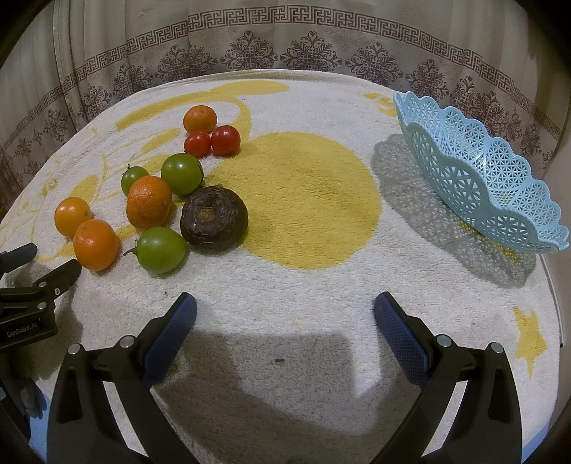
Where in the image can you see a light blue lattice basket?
(478, 168)

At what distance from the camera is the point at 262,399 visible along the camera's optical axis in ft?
0.267

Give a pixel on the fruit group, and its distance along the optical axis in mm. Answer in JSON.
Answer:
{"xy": [147, 201], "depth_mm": 120}

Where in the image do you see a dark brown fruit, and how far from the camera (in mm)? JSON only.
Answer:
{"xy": [213, 218], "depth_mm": 120}

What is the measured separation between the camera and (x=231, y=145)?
18.6cm

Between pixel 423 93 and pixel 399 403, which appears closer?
pixel 399 403

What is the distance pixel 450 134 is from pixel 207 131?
297 mm

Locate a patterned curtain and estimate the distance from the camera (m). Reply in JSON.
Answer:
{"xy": [285, 54], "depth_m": 0.394}

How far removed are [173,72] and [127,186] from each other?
1.718 ft

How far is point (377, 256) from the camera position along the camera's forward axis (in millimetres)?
124

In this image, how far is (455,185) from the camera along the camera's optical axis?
0.100 metres

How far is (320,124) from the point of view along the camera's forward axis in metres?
0.231

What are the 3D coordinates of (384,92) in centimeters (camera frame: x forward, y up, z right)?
(30.9, 26.1, 18.6)

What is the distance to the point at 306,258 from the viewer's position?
0.419ft

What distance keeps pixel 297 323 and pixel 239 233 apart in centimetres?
6.0

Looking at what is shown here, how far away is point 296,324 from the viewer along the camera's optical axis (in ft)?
0.343

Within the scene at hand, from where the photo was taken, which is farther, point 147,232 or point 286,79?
point 286,79

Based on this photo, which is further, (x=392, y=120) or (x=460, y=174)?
(x=392, y=120)

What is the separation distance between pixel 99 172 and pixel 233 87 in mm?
275

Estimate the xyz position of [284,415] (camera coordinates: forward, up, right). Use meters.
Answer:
(0.076, -0.084, 0.001)

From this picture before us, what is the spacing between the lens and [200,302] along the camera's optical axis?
11.2cm
